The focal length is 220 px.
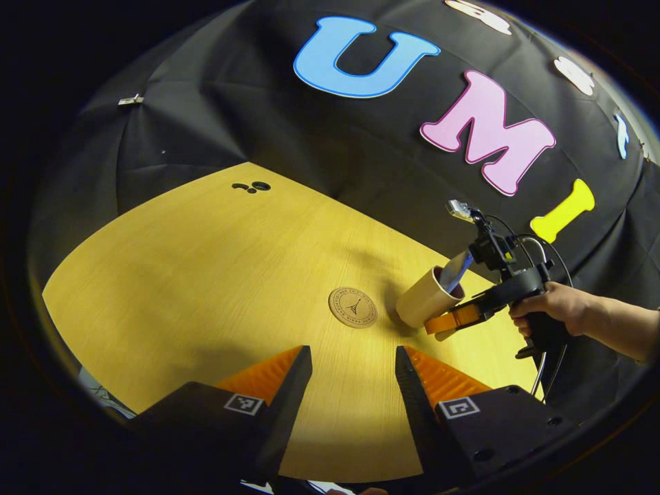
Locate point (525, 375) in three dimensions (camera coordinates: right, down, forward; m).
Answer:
(0.544, 0.421, 0.332)

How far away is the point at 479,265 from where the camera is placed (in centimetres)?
68.6

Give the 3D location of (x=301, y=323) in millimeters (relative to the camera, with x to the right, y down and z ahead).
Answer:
(-42, 120, 291)

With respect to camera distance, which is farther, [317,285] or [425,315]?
[317,285]

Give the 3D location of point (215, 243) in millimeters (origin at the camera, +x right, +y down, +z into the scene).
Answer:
(-197, -9, 341)

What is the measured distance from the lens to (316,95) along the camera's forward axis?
457mm

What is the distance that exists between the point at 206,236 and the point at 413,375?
1.227 ft

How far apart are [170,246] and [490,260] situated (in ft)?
1.62

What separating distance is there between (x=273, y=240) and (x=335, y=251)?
5.35 inches

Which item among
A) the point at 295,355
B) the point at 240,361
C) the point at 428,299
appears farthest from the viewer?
the point at 428,299

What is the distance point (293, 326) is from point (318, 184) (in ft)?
1.70

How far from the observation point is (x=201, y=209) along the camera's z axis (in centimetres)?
39.4

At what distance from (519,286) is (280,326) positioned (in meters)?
0.31

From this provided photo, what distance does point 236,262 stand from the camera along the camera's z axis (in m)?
0.33

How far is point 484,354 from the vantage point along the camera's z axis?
0.37 m

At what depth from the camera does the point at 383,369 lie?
0.878ft

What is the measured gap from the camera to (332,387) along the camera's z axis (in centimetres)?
22.2

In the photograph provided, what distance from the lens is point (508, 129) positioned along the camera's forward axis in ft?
1.18

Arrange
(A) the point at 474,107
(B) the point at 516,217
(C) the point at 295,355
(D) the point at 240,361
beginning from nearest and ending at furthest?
(C) the point at 295,355 → (D) the point at 240,361 → (A) the point at 474,107 → (B) the point at 516,217

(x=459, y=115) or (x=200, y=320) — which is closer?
(x=200, y=320)

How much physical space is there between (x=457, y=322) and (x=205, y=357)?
33.3 centimetres

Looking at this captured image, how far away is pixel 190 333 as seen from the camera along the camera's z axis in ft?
0.67
